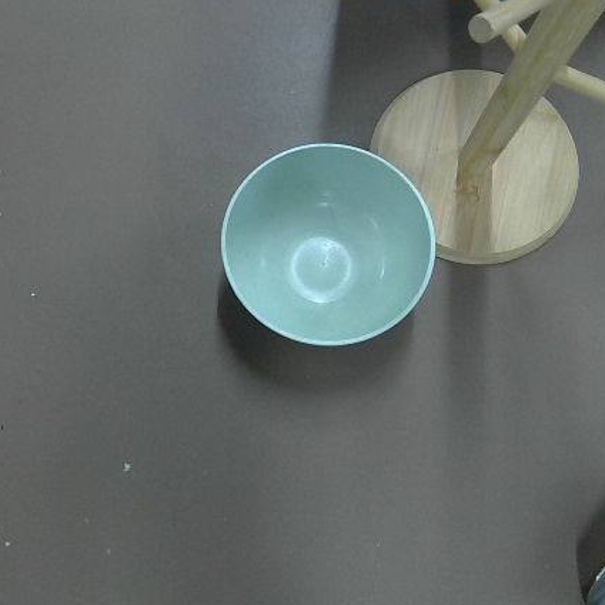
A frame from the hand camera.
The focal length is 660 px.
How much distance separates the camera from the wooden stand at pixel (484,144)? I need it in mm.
432 mm

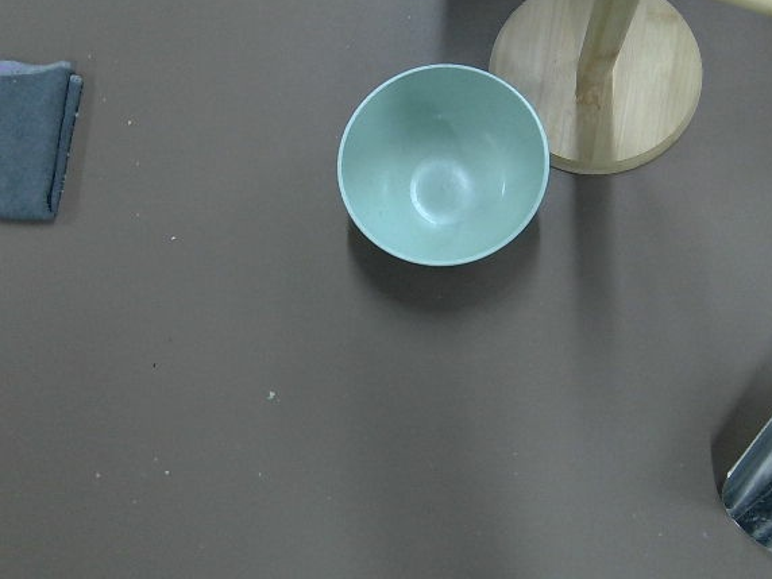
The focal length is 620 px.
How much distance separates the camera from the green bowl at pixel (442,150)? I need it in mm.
445 mm

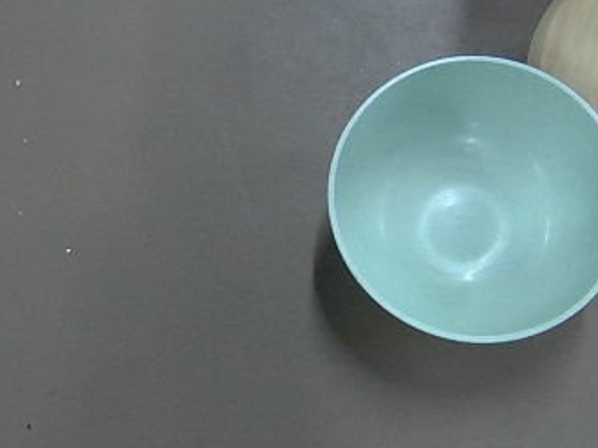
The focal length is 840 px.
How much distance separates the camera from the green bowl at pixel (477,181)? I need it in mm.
427 mm

